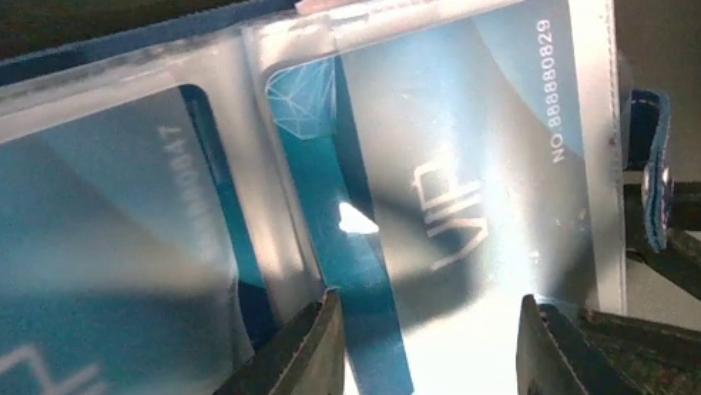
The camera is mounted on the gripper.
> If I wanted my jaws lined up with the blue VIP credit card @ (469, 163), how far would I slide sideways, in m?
right: 0.006
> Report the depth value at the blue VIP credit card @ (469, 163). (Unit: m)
0.096
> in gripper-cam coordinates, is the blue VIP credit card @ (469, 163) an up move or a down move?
up
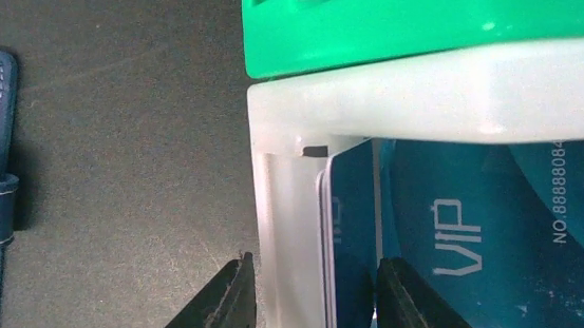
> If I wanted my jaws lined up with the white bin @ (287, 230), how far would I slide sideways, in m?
left: 0.006
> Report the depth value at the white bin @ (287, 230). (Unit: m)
0.086
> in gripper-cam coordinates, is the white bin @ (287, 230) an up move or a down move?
up
